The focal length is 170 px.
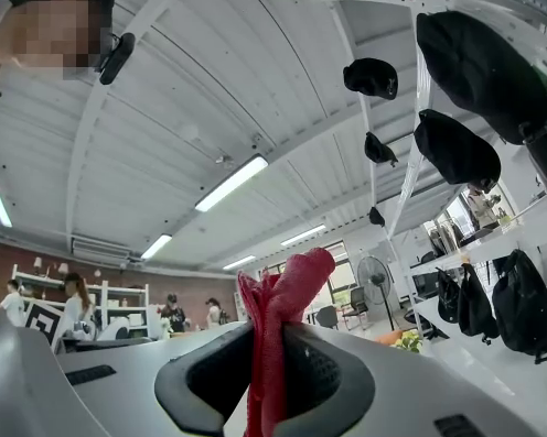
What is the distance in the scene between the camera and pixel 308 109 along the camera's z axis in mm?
1638

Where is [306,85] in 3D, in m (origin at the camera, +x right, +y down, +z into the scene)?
(0.318, -1.305, 1.409)

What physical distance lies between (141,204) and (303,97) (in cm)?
256.4

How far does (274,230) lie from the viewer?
3731 millimetres

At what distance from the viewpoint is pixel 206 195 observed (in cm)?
190.9

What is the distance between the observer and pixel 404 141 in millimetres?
959

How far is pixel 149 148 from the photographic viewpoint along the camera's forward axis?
1520 millimetres

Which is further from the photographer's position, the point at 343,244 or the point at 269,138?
the point at 343,244

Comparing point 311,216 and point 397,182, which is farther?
point 311,216

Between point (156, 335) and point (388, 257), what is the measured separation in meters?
5.535

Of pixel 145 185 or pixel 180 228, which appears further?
pixel 180 228

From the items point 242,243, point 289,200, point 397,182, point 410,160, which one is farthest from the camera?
point 242,243

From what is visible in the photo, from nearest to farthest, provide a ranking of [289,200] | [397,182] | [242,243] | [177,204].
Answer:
[397,182]
[177,204]
[289,200]
[242,243]

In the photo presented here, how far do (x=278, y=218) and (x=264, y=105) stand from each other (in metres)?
2.268

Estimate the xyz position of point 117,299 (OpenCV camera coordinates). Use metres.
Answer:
(-3.082, 1.522, 2.280)

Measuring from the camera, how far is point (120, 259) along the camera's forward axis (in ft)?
8.697

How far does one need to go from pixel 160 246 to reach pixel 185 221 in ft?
2.265

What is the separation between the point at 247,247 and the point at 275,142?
265.9 cm

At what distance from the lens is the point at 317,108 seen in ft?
5.383

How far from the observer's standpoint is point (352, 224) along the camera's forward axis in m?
4.396

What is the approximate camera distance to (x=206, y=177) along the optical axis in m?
2.125

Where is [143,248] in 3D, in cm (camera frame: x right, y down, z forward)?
(-288.3, 59.9, 308.8)

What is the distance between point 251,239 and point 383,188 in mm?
3063
